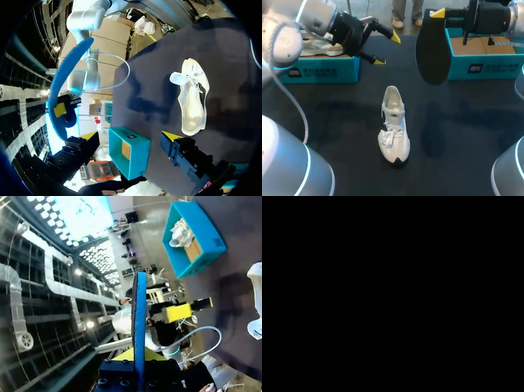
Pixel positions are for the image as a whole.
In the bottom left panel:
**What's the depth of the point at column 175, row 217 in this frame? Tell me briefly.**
It's about 0.54 metres away.

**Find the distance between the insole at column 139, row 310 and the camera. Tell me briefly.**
0.08 metres.

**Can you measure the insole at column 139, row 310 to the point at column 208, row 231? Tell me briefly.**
Around 0.52 metres, point to point.

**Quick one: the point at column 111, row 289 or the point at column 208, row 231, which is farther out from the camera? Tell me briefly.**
The point at column 111, row 289.

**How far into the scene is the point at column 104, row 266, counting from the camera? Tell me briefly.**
7.91 metres, roughly.

